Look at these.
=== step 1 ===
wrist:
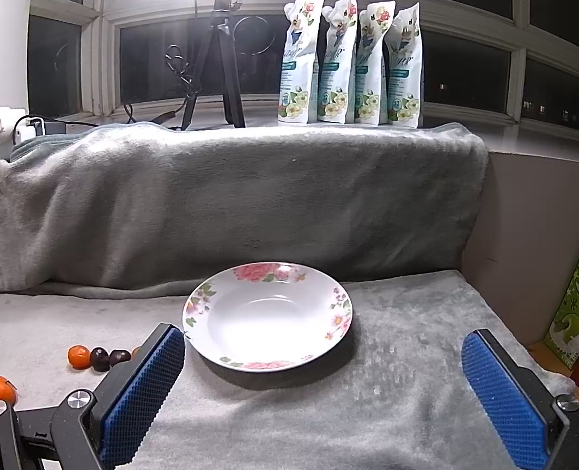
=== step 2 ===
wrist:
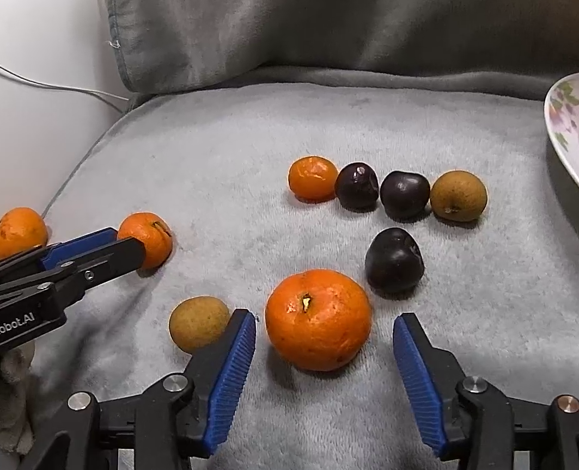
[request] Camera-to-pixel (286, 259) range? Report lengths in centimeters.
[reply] Approximately 17.0 centimetres
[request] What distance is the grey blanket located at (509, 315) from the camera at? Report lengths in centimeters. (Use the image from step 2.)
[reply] Approximately 11.2 centimetres
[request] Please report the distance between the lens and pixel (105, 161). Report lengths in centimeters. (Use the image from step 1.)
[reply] Approximately 34.9 centimetres
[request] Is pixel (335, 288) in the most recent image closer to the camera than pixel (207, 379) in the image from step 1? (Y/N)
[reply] Y
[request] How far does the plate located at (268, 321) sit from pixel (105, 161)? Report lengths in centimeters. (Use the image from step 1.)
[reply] Approximately 26.8 centimetres
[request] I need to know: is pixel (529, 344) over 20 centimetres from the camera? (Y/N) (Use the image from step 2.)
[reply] N
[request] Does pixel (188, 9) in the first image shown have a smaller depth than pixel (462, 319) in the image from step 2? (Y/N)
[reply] N
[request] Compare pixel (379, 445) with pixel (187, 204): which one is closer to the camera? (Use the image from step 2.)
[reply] Pixel (379, 445)
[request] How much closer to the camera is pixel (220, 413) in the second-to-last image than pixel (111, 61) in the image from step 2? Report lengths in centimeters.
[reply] 11.0 centimetres
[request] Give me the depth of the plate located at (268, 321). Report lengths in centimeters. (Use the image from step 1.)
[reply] Approximately 36.8 centimetres
